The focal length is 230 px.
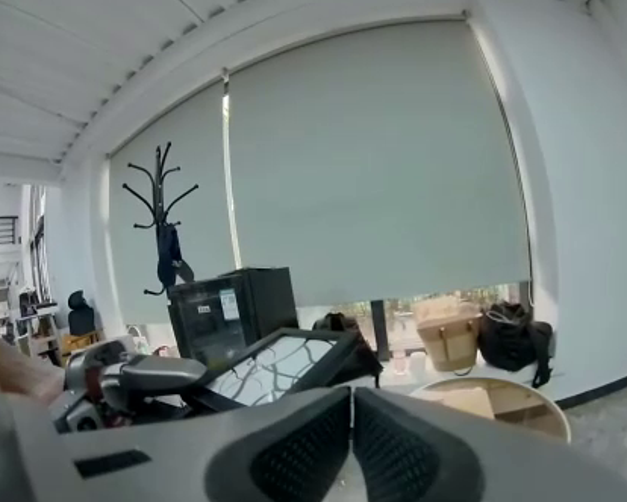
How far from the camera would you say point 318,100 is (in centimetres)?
126.6

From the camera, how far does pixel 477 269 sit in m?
0.982

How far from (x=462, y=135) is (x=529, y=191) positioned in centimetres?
46.4

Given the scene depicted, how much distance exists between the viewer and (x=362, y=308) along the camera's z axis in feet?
4.003

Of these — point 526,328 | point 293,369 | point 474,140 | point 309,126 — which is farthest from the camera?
point 309,126

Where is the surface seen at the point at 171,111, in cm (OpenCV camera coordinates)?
(-122.1, -117.2, 170.1)

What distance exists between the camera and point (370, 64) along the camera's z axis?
117.1cm

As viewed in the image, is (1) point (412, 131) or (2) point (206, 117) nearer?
(1) point (412, 131)

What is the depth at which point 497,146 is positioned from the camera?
94.5 centimetres

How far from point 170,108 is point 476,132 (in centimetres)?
228.4

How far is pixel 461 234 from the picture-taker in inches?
39.84

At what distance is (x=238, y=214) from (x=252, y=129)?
0.551 m

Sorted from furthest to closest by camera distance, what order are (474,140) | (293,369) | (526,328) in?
(474,140) > (526,328) > (293,369)

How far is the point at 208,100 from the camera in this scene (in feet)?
5.117

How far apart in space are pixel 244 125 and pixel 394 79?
96.6 centimetres

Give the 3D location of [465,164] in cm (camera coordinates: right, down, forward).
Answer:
(77.3, -47.2, 100.4)

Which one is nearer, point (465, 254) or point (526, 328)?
point (526, 328)

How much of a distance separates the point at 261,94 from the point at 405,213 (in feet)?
3.986

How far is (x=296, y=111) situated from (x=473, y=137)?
102.8cm

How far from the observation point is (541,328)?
708 millimetres

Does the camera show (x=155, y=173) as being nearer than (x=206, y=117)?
Yes

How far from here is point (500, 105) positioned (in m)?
0.930

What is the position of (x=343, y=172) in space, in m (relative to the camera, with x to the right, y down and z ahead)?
(0.151, -0.429, 1.212)
